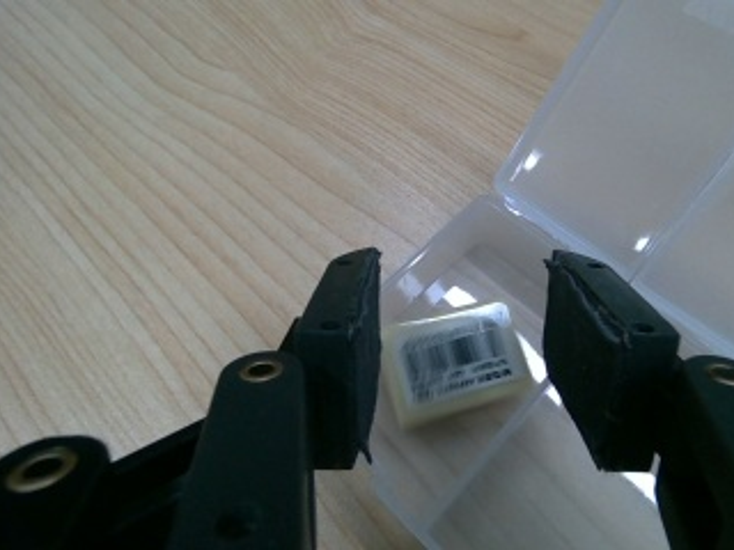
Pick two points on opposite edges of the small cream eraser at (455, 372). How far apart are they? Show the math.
Physical span ≈ 2.4 cm
Edge pixels: (438, 317), (467, 409)
Apparent span = √((467 - 438)² + (409 - 317)²) = 96 px
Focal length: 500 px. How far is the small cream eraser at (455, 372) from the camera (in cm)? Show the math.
Distance from the camera = focal length · physical span / apparent span = 500 · 2.4 / 96 = 12.5 cm
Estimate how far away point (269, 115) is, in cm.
17.2
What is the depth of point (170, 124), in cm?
17.0
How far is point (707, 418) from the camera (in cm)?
6.1
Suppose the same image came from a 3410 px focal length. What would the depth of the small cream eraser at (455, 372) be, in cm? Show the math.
Distance from the camera = focal length · physical span / apparent span = 3410 · 2.4 / 96 = 85.2 cm
